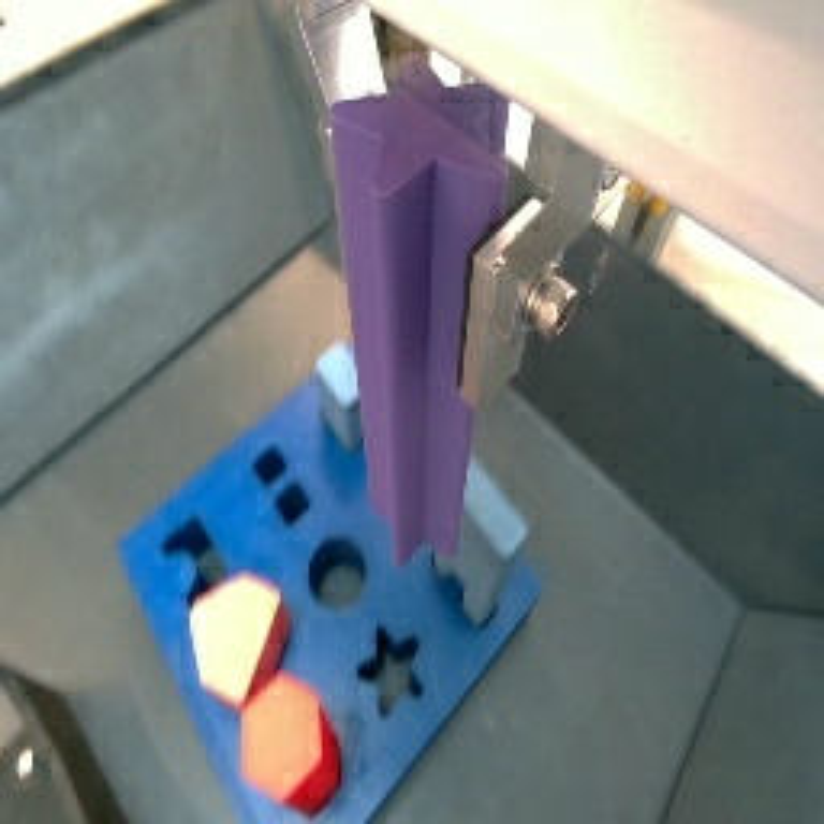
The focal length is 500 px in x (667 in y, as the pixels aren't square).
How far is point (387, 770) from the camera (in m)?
0.32
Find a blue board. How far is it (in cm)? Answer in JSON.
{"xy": [284, 497], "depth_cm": 40.4}
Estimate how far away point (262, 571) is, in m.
0.37
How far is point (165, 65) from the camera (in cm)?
49.7
